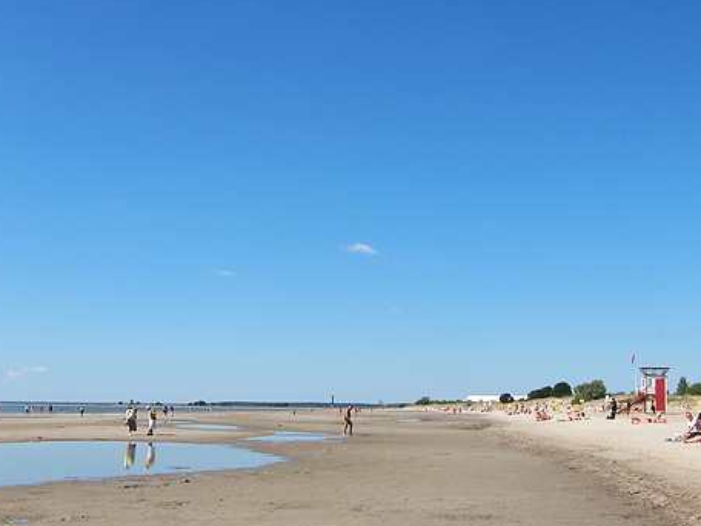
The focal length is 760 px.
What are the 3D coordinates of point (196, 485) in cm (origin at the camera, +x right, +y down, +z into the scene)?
(-352, 515, 1773)

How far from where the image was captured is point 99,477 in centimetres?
2001

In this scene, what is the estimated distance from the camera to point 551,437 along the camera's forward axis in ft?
124

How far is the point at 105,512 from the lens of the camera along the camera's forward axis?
43.8ft

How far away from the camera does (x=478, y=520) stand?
40.0 feet

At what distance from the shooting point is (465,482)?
18295mm

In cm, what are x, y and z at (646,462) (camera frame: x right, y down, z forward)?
(861, 581, 2113)

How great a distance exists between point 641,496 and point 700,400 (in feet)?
215

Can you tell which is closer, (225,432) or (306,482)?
(306,482)

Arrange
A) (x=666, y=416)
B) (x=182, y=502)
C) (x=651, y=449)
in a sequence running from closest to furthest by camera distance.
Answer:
(x=182, y=502) → (x=651, y=449) → (x=666, y=416)

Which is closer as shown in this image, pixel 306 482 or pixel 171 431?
pixel 306 482

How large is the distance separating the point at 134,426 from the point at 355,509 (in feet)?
99.2

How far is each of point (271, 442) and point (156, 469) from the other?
15546 millimetres

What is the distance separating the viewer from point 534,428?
50485 mm

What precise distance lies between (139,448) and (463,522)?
22.8 metres

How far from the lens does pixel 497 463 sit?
24.0 m

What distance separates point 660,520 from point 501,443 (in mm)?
24988

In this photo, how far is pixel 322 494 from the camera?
627 inches

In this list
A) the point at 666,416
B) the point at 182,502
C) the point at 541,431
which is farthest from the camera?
the point at 666,416

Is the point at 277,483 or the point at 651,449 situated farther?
the point at 651,449

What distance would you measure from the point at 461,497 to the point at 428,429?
40.6 meters

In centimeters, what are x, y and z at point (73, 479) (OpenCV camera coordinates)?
(-691, 546, 1960)

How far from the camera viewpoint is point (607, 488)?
654 inches
